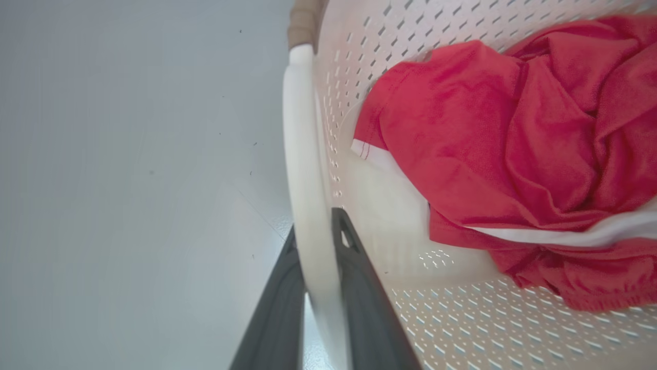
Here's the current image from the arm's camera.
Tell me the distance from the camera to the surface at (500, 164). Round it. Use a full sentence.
The z-distance from the camera to the surface at (500, 164) is 19 cm.
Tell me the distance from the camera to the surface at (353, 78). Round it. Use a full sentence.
The z-distance from the camera to the surface at (353, 78) is 17 cm.
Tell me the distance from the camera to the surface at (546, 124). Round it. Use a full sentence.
The z-distance from the camera to the surface at (546, 124) is 17 cm.
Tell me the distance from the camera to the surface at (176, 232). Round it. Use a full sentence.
The z-distance from the camera to the surface at (176, 232) is 23 cm.
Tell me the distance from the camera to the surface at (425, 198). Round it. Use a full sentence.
The z-distance from the camera to the surface at (425, 198) is 22 cm.
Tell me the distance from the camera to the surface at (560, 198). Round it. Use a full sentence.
The z-distance from the camera to the surface at (560, 198) is 17 cm.
